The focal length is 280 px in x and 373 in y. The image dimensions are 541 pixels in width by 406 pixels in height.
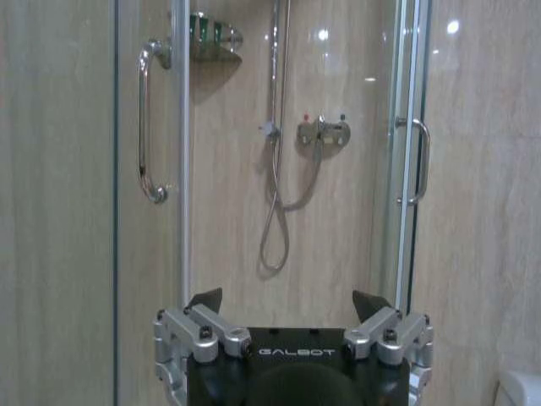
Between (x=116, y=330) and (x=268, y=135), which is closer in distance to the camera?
(x=116, y=330)

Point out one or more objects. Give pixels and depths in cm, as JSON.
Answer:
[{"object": "mixer tap", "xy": [323, 130], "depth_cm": 102.9}, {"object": "shower hose", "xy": [275, 194], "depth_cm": 108.7}]

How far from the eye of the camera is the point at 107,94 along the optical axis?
37.9 centimetres

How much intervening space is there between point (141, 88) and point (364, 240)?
2.815ft

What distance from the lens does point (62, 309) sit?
0.413m

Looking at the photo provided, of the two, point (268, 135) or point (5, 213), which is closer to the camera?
point (5, 213)

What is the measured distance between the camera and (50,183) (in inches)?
15.93

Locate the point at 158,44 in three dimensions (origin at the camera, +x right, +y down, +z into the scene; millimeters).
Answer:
(-159, -164, 370)

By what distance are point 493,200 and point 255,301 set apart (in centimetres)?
89.3

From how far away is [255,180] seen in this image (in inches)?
43.44

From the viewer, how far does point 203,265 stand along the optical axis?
1.141 metres

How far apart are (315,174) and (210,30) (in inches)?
22.76

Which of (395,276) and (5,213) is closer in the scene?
(5,213)

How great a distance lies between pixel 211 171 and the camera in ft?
3.746

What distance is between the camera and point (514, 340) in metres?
0.925

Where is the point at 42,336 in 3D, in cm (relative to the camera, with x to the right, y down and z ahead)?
(-36.4, 15.3, 42.4)

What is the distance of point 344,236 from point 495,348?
22.69 inches

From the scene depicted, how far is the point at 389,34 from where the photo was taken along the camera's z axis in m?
0.965
